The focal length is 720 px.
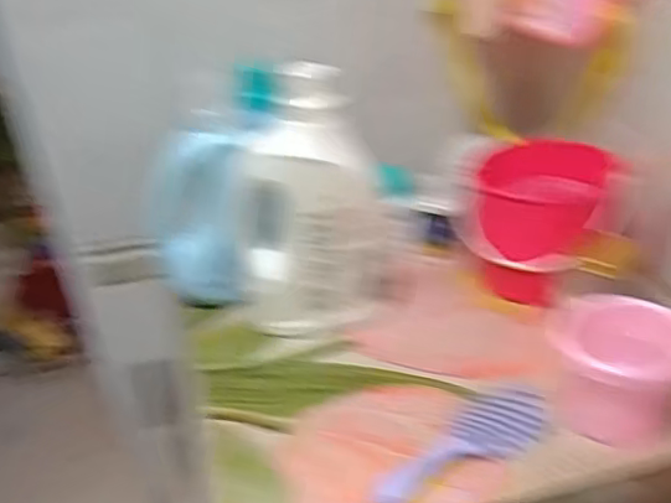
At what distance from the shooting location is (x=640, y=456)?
0.692 meters

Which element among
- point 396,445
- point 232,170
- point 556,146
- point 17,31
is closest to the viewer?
point 396,445

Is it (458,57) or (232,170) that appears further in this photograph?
(458,57)

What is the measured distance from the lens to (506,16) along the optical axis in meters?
0.971

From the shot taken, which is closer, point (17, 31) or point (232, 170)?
point (232, 170)

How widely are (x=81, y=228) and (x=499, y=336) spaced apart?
2.263ft

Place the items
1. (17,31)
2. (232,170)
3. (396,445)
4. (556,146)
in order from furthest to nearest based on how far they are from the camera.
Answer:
(17,31)
(556,146)
(232,170)
(396,445)

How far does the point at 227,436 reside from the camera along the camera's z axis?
2.519 ft

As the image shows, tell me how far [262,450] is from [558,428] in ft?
1.035

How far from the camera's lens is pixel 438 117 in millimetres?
1184

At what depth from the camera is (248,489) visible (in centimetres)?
71.0

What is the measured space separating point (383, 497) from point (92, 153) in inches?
30.05

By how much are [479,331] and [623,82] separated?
1.185 ft

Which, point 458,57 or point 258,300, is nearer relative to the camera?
point 258,300

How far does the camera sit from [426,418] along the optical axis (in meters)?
0.778

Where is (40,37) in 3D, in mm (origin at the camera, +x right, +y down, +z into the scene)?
(-422, -297, 1106)

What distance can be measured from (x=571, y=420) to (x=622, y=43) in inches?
19.03

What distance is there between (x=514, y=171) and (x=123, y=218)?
2.068 feet

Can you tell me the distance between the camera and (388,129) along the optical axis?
1.186 metres

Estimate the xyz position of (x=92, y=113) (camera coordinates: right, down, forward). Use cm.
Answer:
(-37.2, -20.4, 116.5)

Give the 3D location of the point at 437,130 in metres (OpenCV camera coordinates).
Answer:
(0.162, -0.183, 1.188)

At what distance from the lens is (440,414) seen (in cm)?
77.8

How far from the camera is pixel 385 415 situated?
79.2 centimetres
